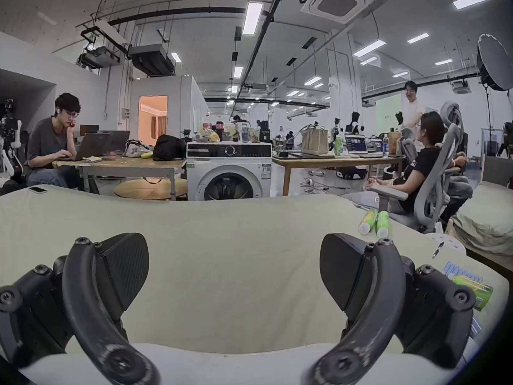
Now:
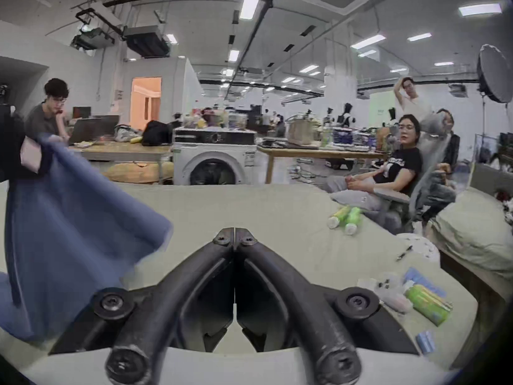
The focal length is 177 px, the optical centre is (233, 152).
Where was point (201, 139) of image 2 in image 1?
[215, 153]
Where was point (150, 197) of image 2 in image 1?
[168, 214]
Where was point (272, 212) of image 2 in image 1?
[302, 223]
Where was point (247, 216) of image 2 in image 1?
[277, 229]
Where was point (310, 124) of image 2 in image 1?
[324, 133]
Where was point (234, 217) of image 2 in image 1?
[264, 230]
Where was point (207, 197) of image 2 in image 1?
[230, 211]
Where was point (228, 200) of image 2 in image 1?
[253, 213]
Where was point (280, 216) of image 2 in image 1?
[311, 226]
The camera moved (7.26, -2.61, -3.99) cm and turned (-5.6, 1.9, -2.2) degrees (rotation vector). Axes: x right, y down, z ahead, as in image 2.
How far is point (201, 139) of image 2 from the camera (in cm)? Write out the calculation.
In image 1: (215, 153)
Lens distortion: small
Without the rotation = (215, 153) rotated by (5.6, -1.9, 2.2) degrees = (209, 135)
Disparity in x = 209 − 201 = 8 px, too small to triangulate
Estimated depth ≈ 122.7 cm
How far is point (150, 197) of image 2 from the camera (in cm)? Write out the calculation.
In image 1: (168, 214)
Lens distortion: too large to triangulate
Estimated depth ≈ 74.2 cm
